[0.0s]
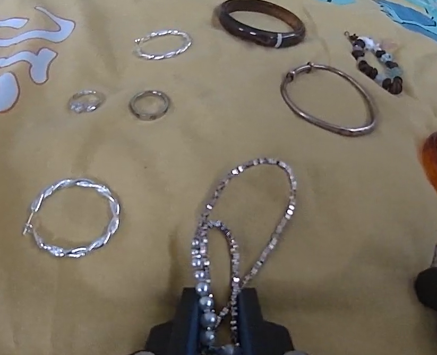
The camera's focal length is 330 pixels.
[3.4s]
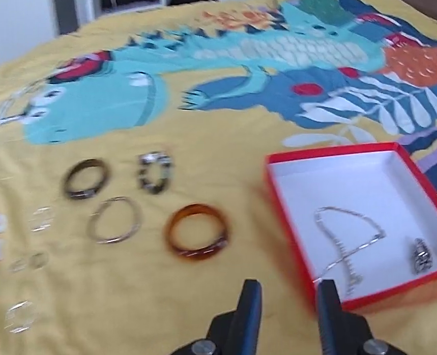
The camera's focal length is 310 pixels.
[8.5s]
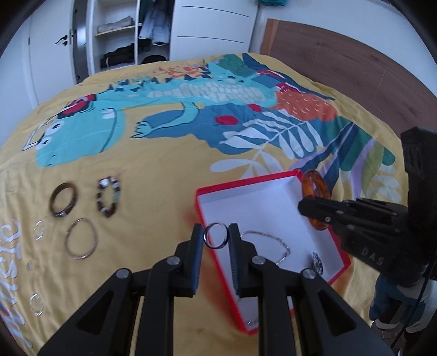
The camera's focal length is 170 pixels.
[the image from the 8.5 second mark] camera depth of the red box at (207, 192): 24.3 cm
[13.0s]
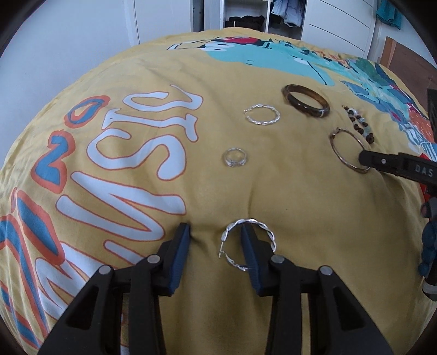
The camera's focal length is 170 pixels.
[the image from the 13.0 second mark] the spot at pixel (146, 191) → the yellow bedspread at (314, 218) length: 12.0 cm
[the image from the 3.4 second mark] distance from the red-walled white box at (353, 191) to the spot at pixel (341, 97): 23.4 cm
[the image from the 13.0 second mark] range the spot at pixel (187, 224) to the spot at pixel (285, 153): 10.3 cm
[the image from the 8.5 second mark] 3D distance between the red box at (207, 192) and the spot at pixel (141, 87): 58.1 cm
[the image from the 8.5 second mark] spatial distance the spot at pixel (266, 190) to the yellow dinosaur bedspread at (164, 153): 20.8 cm
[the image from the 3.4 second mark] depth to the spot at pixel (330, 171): 41.4 cm
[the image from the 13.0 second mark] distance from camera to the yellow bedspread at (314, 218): 10.4 cm
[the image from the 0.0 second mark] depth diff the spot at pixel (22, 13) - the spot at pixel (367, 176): 5.8 cm
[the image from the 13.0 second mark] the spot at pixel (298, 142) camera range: 15.0 cm
